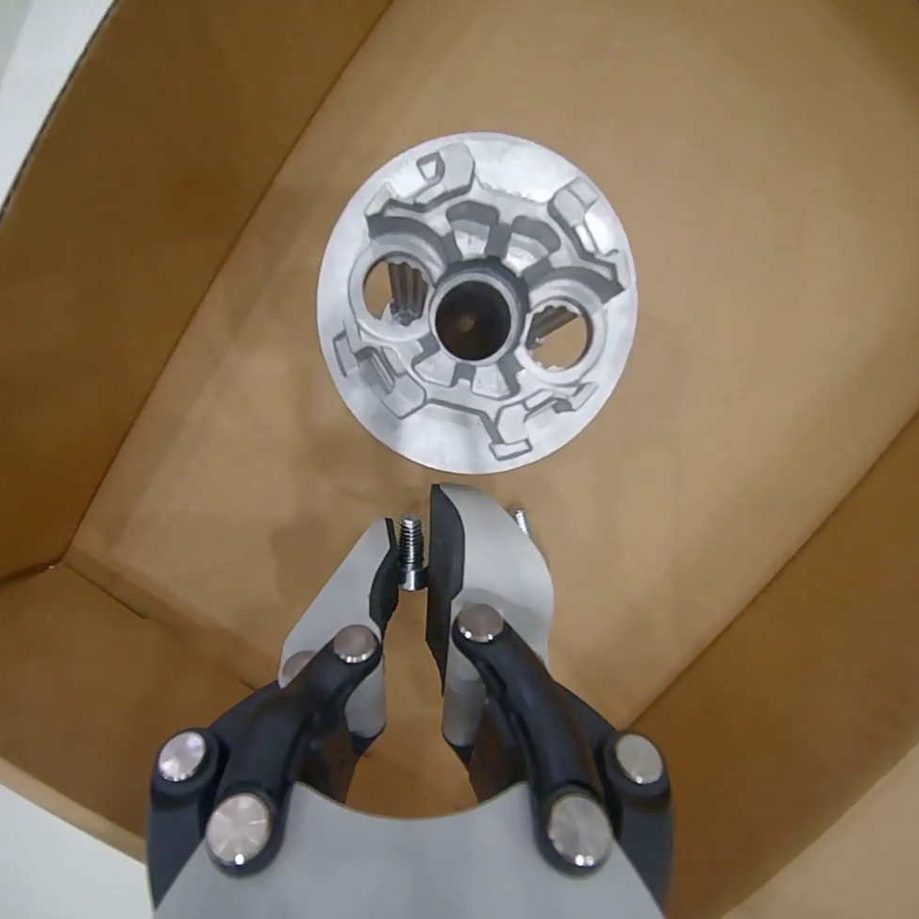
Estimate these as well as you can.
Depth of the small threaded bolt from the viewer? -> I'd say 12.2 centimeters.
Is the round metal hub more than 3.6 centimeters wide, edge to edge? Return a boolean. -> true
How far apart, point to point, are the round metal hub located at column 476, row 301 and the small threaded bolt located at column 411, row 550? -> It's about 6.7 centimeters.
